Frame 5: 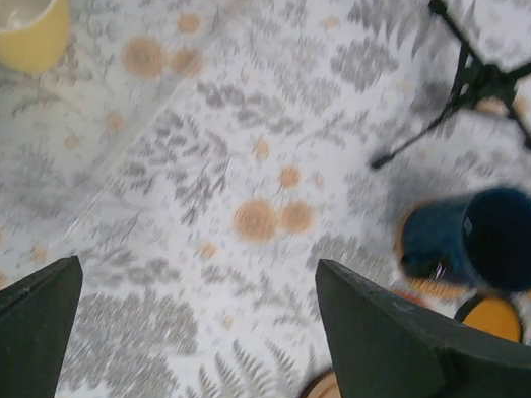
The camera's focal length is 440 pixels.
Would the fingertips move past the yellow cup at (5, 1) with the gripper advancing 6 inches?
no

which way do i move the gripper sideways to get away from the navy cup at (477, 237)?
left

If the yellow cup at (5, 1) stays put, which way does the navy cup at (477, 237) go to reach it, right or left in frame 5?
left

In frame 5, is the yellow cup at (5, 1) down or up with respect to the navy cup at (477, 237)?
up

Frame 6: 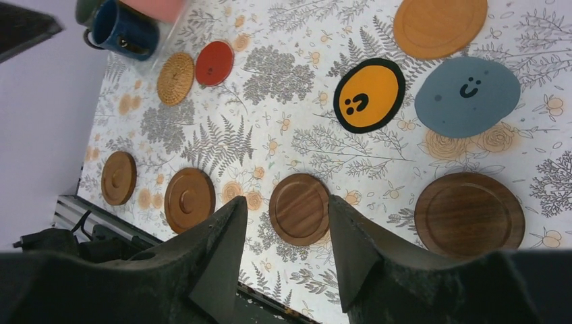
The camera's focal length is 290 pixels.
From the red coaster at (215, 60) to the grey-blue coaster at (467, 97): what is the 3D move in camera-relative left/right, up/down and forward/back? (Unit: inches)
right: 11.9, down: 4.2, back: 7.6

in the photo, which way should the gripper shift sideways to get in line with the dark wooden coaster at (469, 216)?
right

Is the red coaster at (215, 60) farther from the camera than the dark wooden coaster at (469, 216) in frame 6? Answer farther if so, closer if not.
farther

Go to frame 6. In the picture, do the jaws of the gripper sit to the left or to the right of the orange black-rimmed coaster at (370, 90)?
left

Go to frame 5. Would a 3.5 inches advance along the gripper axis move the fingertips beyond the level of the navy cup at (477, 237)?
no

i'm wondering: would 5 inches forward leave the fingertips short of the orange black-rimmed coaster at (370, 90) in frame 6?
yes

